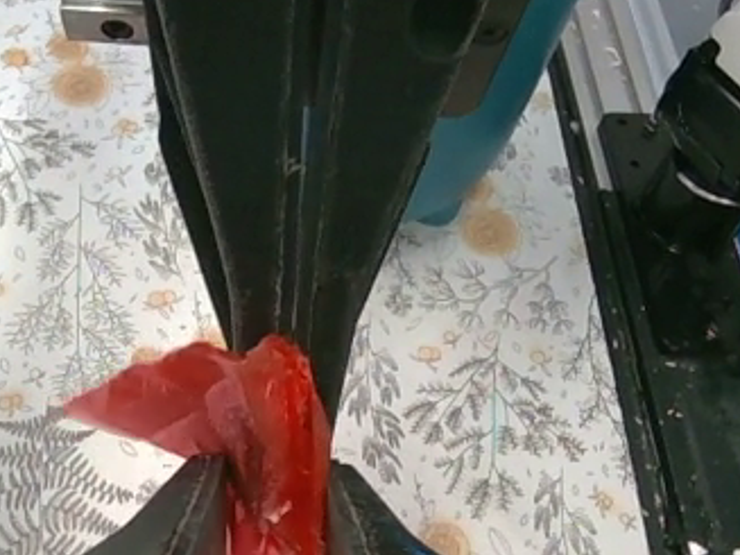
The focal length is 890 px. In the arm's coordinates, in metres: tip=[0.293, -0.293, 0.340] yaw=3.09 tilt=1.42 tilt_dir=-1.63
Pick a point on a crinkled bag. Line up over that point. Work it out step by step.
Crinkled bag: at (245, 408)
Going straight down, the gripper lands at: (272, 480)
Error right in the picture ≈ -0.005 m
Error up in the picture ≈ 0.001 m
Picture right, in the arm's axes = (cos(yaw), sin(yaw)) = (cos(3.09), sin(3.09)) = (-0.999, 0.052)
Picture up, in the arm's axes = (-sin(yaw), cos(yaw)) = (-0.052, -0.999)
Move = error right · picture right + error up · picture up = -0.005 · (-0.999, 0.052) + 0.001 · (-0.052, -0.999) = (0.005, -0.001) m
Target = tip + move = (0.293, -0.293) + (0.005, -0.001) = (0.298, -0.294) m
Length of the move = √(0.005² + (-0.001)²) = 0.005 m
Lined up to begin with (within 0.02 m)? 0.005 < 0.02, so yes
